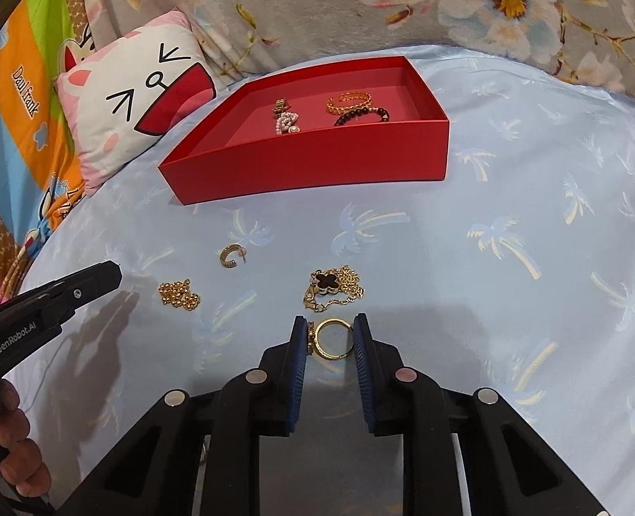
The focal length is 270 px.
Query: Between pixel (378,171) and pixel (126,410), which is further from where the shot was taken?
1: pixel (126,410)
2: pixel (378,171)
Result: 2
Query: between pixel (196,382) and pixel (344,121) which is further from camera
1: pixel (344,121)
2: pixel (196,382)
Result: 1
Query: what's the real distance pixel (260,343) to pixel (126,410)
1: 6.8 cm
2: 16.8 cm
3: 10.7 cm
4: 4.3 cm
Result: 3
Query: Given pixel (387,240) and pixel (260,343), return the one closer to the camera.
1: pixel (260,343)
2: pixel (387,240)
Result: 1
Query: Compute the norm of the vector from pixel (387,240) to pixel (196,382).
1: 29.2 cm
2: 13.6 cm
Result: 2
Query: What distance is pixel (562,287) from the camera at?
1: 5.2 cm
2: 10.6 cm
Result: 2
